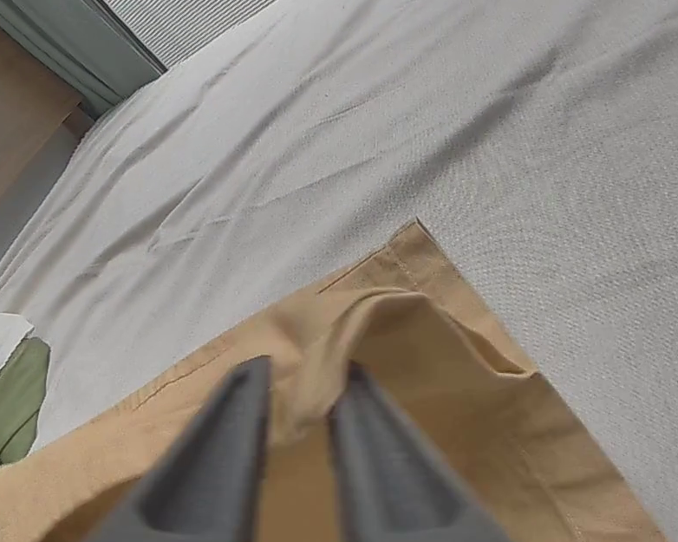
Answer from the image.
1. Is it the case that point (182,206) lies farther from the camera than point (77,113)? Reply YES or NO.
NO
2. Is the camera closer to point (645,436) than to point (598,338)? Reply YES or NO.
YES
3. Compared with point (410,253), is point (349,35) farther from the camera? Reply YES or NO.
YES
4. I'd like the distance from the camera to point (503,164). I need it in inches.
It's 9.9 inches away.
